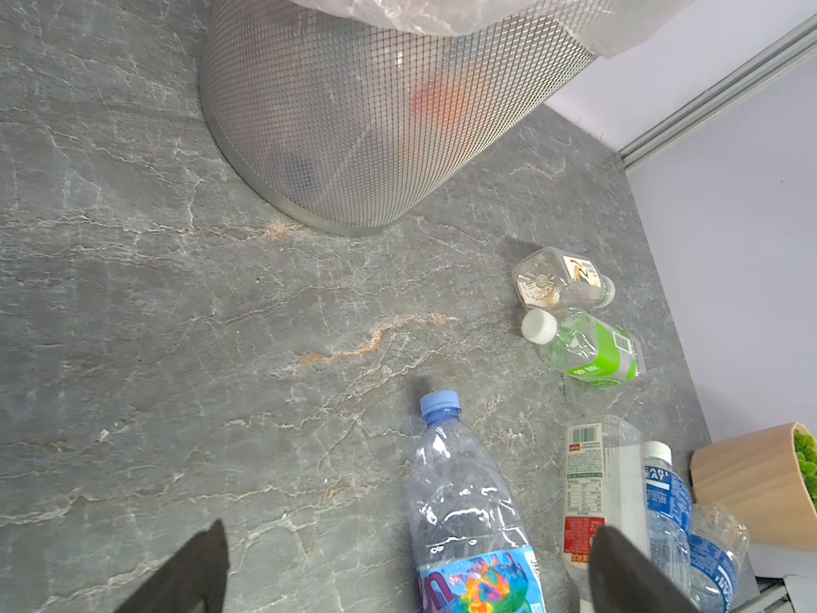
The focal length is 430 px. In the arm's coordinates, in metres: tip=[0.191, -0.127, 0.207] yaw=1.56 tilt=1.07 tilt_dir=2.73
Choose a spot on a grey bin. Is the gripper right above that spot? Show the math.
Grey bin: pixel (348, 111)
Going straight down, the gripper lands at: (182, 554)
Offset right in the picture ≈ 0.022 m
Offset up in the picture ≈ 0.216 m
Picture right, in the arm's axes = (cos(yaw), sin(yaw)) = (cos(1.56), sin(1.56)) = (0.011, 1.000)
Picture up, in the arm's axes = (-sin(yaw), cos(yaw)) = (-1.000, 0.011)
Move = offset right * picture right + offset up * picture up = 0.022 * (0.011, 1.000) + 0.216 * (-1.000, 0.011) = (-0.216, 0.024) m
Target = tip + move = (0.191, -0.127) + (-0.216, 0.024) = (-0.025, -0.103) m
Distance to move = sqrt((-0.216)^2 + 0.024^2) = 0.217 m
Lined up (within 0.02 m)? 0.217 >= 0.02, so no
